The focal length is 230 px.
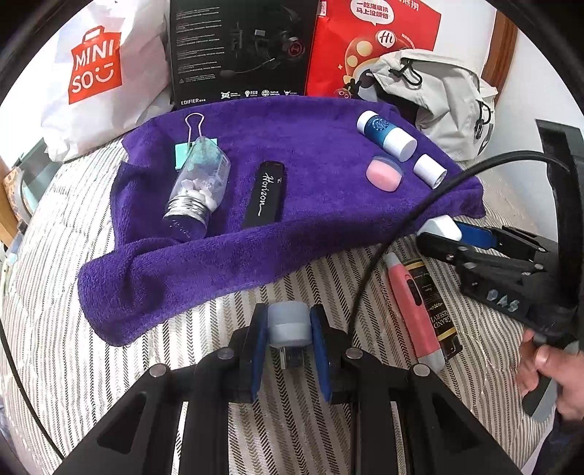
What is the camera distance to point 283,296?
135 millimetres

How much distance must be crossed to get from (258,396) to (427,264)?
156 millimetres

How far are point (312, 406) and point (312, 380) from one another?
0.01 m

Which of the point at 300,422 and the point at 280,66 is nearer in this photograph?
the point at 300,422

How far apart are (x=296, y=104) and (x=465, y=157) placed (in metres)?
0.29

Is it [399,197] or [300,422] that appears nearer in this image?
[300,422]

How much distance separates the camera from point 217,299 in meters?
0.13

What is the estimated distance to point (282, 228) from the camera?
116 mm

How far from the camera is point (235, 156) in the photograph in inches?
7.90

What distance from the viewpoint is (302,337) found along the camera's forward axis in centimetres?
10.2

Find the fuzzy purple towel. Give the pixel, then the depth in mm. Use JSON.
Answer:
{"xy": [313, 204], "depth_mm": 174}

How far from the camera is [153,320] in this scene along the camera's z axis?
11.4 cm

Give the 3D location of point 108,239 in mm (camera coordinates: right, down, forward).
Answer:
(-152, -11, 144)

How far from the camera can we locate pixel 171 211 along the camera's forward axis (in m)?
0.12

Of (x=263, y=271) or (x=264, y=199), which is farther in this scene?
(x=264, y=199)

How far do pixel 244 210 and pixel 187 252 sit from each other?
0.235 ft

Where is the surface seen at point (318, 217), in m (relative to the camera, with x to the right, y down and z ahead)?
(0.017, -0.020, 0.122)

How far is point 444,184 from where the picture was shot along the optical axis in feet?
0.64
